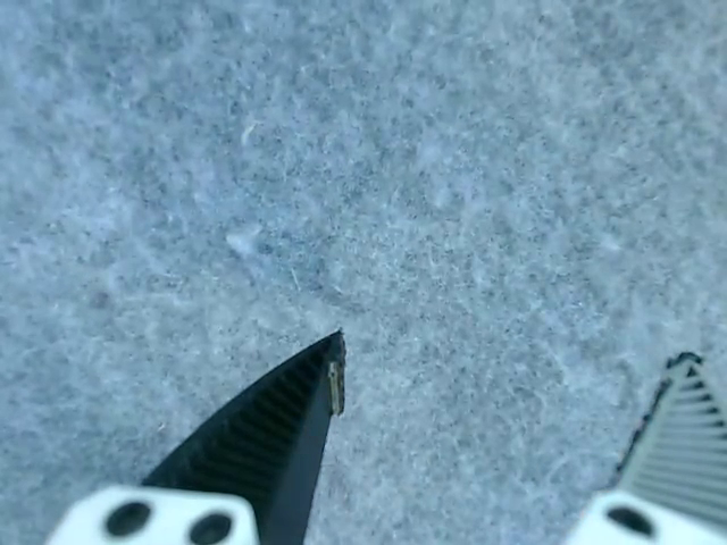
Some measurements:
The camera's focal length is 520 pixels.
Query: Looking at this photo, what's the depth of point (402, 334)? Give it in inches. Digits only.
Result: 5.7
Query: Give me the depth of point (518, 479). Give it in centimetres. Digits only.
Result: 16.2
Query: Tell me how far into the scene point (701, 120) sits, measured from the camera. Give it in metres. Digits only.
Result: 0.146
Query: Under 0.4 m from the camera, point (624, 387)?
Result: Yes.
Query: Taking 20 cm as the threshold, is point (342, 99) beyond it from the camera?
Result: No.
